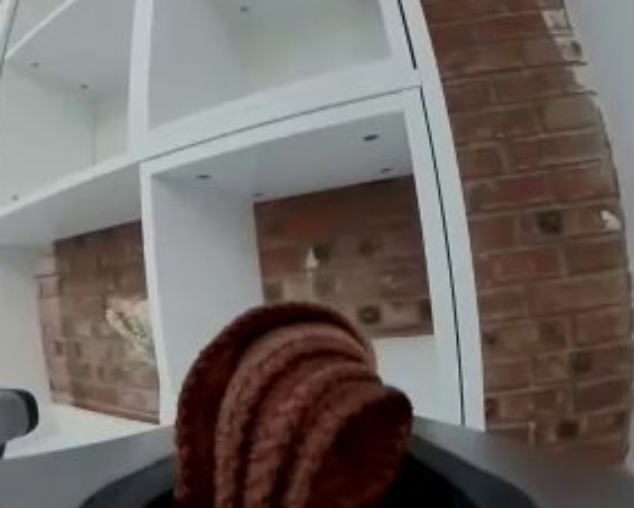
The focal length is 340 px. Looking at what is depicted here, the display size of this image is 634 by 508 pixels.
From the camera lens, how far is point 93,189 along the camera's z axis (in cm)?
40.2

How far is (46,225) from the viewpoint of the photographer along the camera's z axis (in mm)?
561

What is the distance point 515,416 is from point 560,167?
421mm

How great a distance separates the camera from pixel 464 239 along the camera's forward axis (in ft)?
0.783

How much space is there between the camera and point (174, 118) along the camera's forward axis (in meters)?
0.371

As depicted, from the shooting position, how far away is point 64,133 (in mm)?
612

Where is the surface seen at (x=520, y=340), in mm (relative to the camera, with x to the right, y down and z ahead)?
(330, 143, 498)

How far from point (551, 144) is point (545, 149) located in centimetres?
1.5

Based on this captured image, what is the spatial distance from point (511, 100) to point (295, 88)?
0.423m

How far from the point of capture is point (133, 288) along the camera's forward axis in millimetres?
737

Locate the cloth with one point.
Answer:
(284,446)

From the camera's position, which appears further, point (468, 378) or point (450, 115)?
point (450, 115)

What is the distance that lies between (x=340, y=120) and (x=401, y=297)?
364 mm

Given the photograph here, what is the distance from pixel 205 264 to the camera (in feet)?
1.313

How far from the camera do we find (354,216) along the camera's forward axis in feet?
1.897

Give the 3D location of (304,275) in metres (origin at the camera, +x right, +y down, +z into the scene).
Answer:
(-0.022, 0.039, 0.608)

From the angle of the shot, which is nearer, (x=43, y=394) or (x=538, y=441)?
(x=538, y=441)

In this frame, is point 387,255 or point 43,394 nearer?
point 387,255
